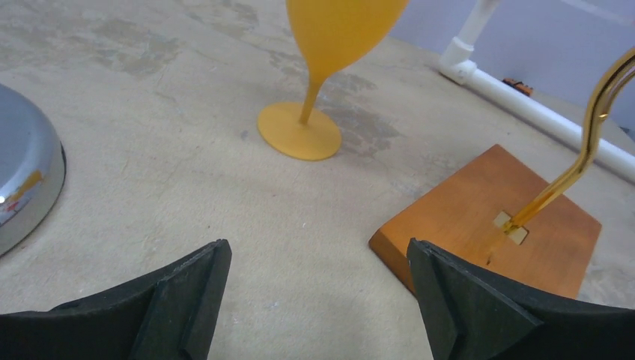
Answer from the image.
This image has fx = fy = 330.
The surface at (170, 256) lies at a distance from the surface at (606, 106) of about 26.0 cm.
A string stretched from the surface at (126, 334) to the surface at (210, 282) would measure 5.4 cm.
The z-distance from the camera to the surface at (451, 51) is 45.1 cm.
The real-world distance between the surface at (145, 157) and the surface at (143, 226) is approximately 5.3 cm.
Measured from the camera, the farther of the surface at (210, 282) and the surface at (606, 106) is the surface at (606, 106).
